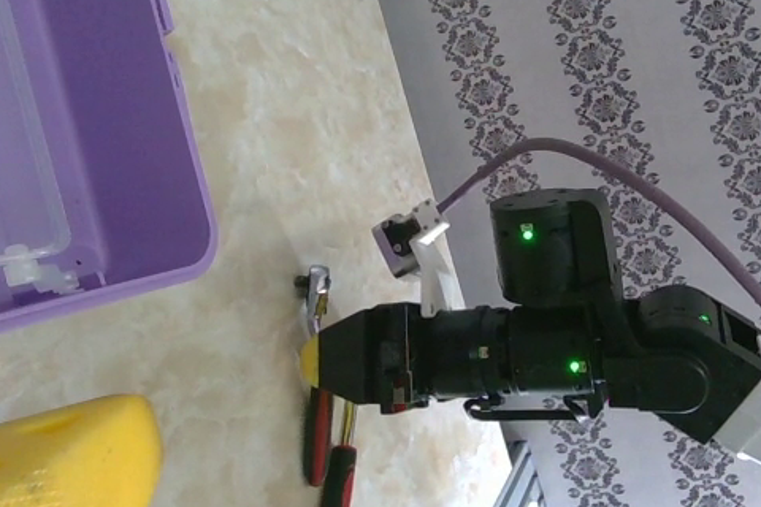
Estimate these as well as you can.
Query: Tell me the sideways distance I'd have to cover to line up with the handle at (338,490). I need it in meters. Tell me briefly.
Result: Just about 0.089 m left.
Query: For the hand to aim right at the handle at (338,490), up or down according to its camera? Tell me briefly.
Result: Down, as the camera sees it.
Query: Guess how far the handle at (338,490) is from the lens. I need it in meters. Tell me briefly.
Result: The depth is 0.419 m.
